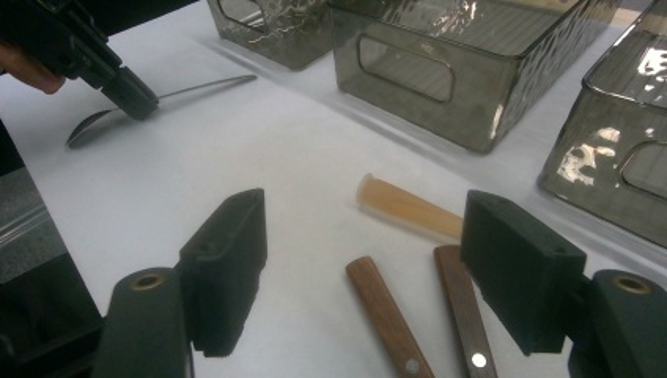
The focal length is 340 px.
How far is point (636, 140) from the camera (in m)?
0.16
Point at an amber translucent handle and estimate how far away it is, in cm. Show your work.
Location: (395, 202)
Endpoints: (404, 222), (416, 196)
Apparent size = √((416 - 404)² + (222 - 196)²) = 29 px
Actual size ≈ 1.8 cm
Depth = focal length · actual size / apparent size = 340 · 1.8 / 29 = 21.1 cm
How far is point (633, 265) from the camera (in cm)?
18.3
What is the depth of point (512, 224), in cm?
7.9
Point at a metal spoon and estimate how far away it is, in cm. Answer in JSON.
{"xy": [84, 126], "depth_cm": 30.4}
